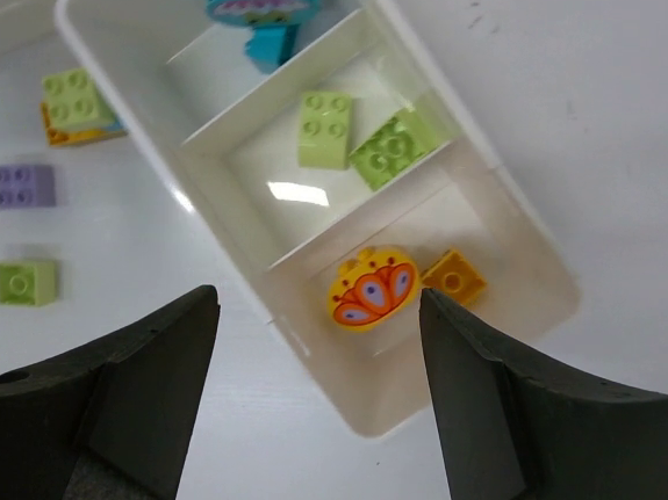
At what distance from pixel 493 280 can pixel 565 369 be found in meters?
0.24

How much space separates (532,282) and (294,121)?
18.6 centimetres

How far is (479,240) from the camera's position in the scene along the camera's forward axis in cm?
31.2

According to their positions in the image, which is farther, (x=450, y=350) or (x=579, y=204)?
(x=579, y=204)

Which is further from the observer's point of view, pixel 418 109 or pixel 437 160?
pixel 437 160

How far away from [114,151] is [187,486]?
0.847 ft

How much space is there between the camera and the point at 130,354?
0.09m

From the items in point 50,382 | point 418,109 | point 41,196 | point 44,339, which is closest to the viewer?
point 50,382

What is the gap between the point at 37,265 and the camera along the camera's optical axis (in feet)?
1.06

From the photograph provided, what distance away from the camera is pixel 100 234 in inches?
13.22

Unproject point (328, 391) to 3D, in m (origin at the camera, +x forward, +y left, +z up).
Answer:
(0.242, 0.003, -0.075)

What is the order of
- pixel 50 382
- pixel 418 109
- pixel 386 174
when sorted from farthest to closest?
pixel 386 174 > pixel 418 109 > pixel 50 382

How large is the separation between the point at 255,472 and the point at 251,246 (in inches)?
7.25

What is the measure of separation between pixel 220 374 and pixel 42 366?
26.5 centimetres

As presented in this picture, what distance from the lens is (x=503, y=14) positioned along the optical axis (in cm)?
29.5

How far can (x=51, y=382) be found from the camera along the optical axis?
7.2cm

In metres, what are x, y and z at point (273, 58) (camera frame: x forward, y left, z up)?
(0.277, 0.037, 0.118)

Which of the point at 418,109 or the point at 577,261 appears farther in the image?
the point at 577,261

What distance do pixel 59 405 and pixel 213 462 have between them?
0.32 metres

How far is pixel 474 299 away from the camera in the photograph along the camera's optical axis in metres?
0.30

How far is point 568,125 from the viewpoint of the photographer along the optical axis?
11.77 inches

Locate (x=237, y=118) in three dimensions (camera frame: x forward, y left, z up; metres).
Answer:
(0.272, 0.058, 0.079)

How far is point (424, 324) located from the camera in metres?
0.14
